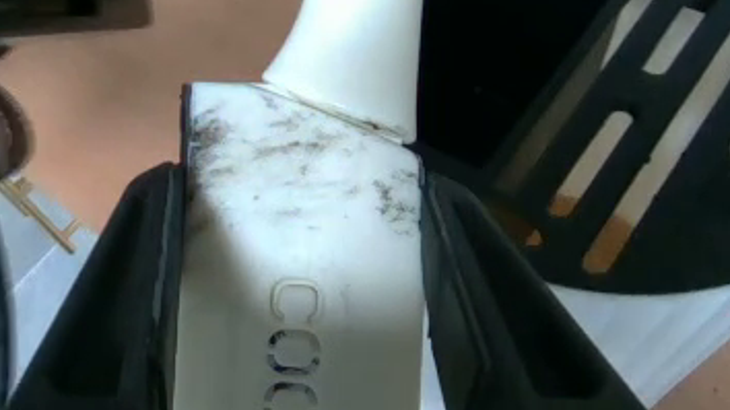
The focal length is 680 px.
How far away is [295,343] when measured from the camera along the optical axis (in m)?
0.12

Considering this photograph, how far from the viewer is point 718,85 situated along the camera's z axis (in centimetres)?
21.5

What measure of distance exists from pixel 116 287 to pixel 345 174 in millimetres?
50

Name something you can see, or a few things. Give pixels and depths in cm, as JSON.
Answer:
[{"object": "white spatula", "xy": [304, 314], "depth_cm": 12.4}]

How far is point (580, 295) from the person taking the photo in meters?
0.18

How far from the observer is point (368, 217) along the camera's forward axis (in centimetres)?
13.1

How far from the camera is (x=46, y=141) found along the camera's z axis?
49.2 cm

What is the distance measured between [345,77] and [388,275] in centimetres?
3.9

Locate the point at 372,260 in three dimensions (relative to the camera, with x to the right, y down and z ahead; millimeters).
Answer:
(1, 11, 129)

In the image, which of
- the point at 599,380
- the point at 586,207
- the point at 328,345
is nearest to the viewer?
the point at 599,380

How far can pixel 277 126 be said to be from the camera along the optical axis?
13.1 cm

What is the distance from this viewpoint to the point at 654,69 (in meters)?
0.22

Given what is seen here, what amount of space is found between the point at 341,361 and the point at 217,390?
0.076 feet

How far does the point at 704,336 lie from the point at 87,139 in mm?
426

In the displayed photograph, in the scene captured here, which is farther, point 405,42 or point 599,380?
point 405,42

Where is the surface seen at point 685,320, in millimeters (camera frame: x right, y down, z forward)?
(80, 30, 187)

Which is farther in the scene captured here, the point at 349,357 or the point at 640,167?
the point at 640,167

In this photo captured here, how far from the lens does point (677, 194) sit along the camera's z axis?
0.20 metres
